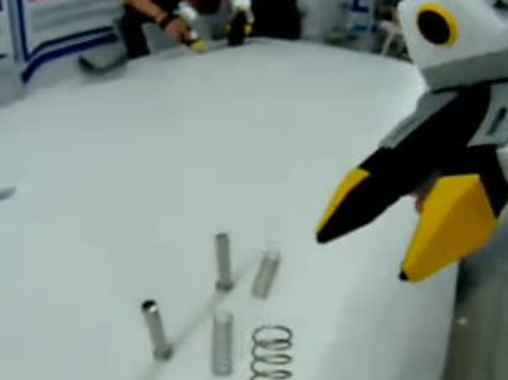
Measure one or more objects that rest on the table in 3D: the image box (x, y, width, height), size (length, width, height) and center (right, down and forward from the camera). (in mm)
- metal bolt: [141, 300, 32, 60], [12, 12, 58], [-70, 102, 234] mm
- metal bolt: [215, 233, 18, 58], [13, 7, 56], [-26, 65, 297] mm

